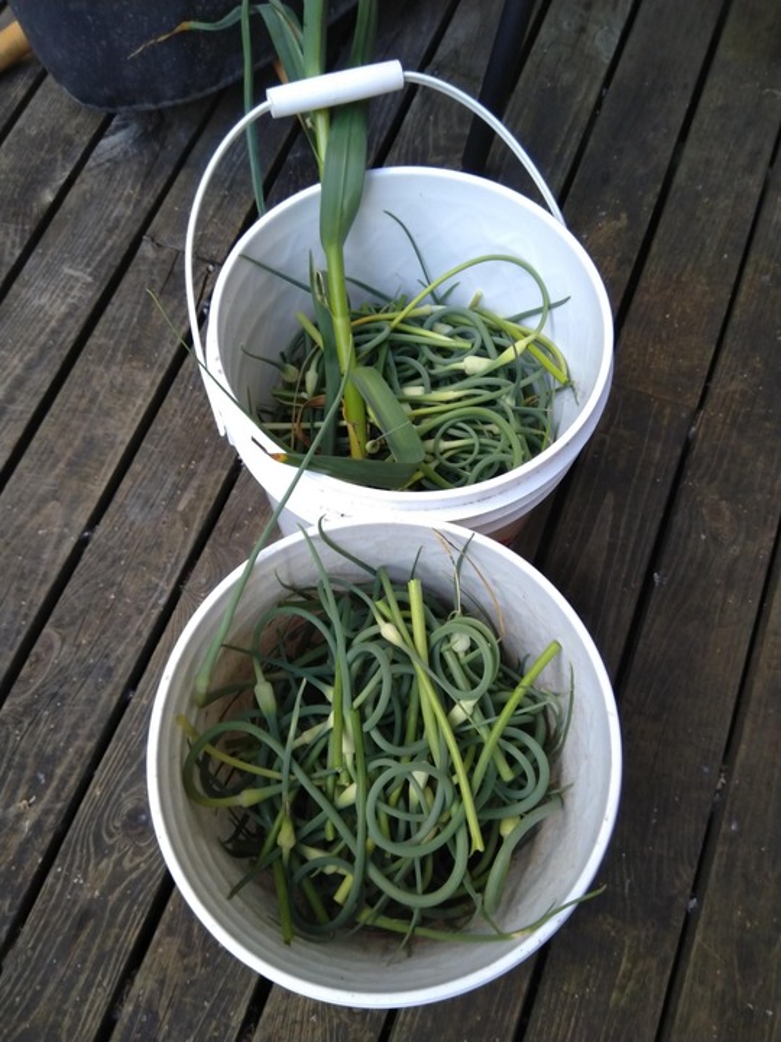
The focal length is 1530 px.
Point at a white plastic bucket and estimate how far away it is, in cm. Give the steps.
Pixel: (530, 869)
Edges: (256, 968), (543, 578)
Apparent size = √((543 - 256)² + (968 - 578)²) = 484 px
Real size ≈ 31.1 cm
Depth = focal length · real size / apparent size = 1530 · 31.1 / 484 = 98.3 cm
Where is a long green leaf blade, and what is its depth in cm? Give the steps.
Pixel: (343, 175)
Edges: (331, 249), (355, 103)
Apparent size = √((355 - 331)² + (249 - 103)²) = 148 px
Real size ≈ 10.6 cm
Depth = focal length · real size / apparent size = 1530 · 10.6 / 148 = 109.6 cm
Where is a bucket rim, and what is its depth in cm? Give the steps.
Pixel: (346, 992)
Edges: (151, 814), (619, 757)
Apparent size = √((619 - 151)² + (814 - 757)²) = 471 px
Real size ≈ 28.5 cm
Depth = focal length · real size / apparent size = 1530 · 28.5 / 471 = 92.6 cm
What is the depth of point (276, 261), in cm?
114.7
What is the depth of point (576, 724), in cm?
102.8
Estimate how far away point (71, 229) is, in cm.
142.3
